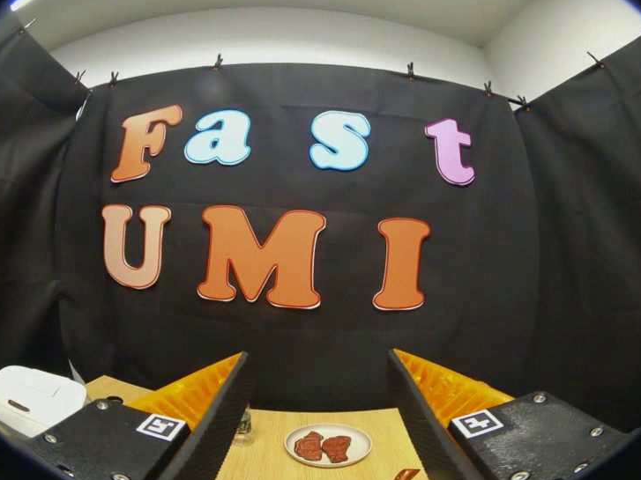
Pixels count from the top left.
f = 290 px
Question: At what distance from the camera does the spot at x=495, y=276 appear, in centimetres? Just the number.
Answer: 85

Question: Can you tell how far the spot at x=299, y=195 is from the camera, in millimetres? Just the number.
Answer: 837

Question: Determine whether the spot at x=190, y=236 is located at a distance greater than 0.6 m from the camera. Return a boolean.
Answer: True

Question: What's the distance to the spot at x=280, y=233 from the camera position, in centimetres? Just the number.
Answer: 82

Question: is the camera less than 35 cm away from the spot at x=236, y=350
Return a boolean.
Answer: False

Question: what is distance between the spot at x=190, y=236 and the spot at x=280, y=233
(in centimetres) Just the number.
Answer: 28

